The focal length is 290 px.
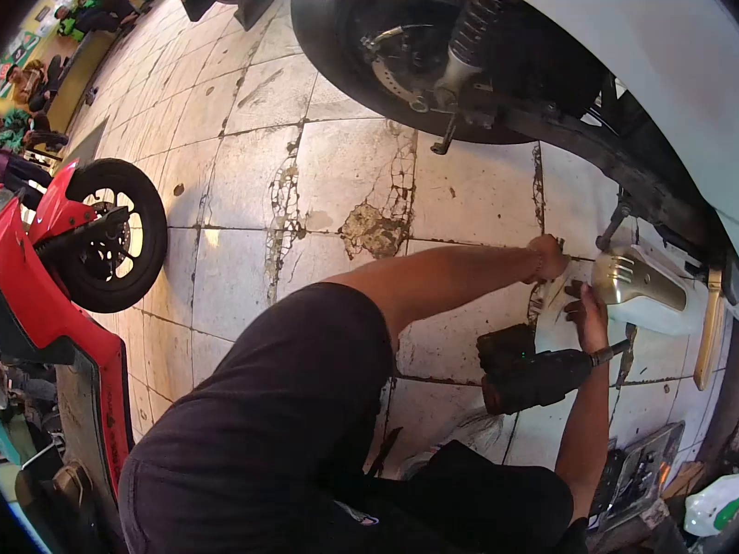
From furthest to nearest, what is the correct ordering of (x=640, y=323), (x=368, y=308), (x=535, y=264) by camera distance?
(x=640, y=323) > (x=535, y=264) > (x=368, y=308)

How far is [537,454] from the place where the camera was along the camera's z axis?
50.2 cm

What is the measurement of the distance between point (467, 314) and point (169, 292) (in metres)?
0.879

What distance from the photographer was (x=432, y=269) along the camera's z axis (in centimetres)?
26.8

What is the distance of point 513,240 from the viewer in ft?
1.824

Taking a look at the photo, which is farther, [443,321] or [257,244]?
[257,244]

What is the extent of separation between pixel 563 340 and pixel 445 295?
434 mm

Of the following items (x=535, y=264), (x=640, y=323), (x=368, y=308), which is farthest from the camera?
(x=640, y=323)

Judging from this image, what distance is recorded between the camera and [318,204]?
25.57 inches

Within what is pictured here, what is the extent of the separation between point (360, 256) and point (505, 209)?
0.338 meters

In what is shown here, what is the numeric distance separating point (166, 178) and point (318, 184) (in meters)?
0.640

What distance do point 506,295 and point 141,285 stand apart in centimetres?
101.6

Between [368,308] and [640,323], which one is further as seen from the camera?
[640,323]

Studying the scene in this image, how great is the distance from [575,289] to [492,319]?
0.190 meters

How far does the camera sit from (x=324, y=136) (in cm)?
65.4

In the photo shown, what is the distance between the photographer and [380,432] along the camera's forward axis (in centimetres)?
61.4

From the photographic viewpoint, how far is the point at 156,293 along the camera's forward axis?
0.779 m

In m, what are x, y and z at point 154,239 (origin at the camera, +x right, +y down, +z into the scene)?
(-0.672, -0.115, 0.698)

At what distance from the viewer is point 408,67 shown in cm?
32.7

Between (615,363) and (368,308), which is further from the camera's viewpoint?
(615,363)

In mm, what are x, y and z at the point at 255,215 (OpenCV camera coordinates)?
(-297, -159, 687)

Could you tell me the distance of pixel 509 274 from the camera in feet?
1.103

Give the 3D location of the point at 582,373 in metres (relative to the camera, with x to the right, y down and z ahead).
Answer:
(0.292, 0.135, 0.294)
